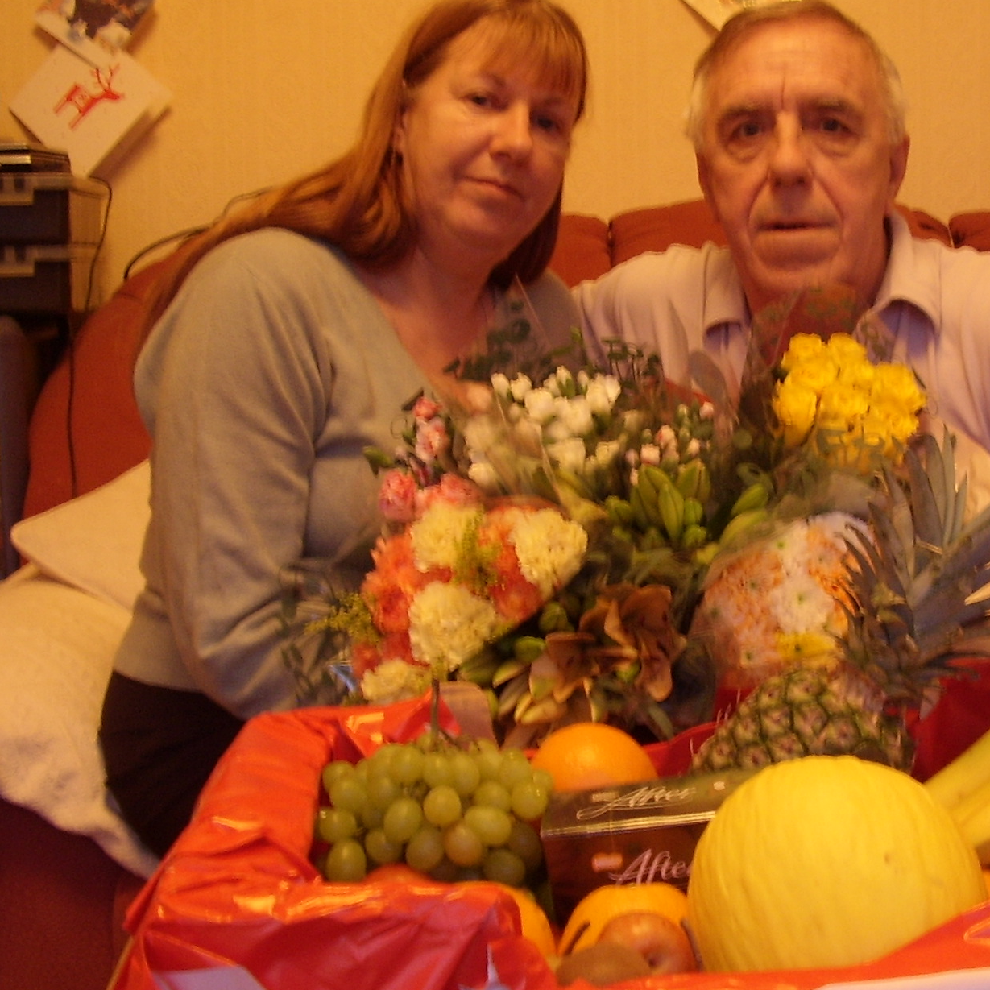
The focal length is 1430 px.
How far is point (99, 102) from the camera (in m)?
1.889
